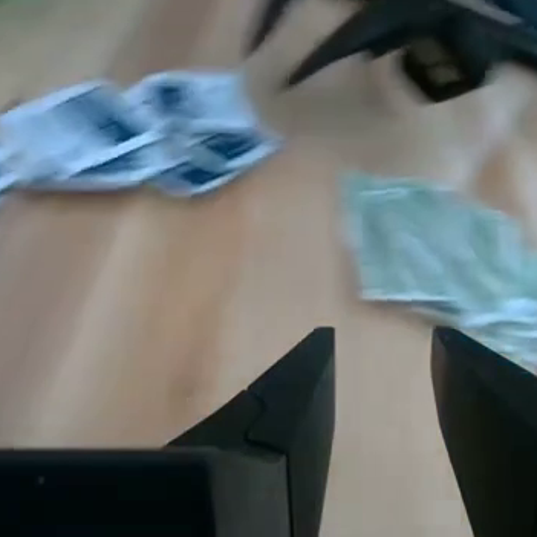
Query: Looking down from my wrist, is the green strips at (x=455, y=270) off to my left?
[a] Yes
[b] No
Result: b
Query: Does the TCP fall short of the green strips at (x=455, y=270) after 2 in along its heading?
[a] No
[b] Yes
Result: b
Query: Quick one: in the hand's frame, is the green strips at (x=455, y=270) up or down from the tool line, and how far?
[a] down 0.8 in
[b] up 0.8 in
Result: a
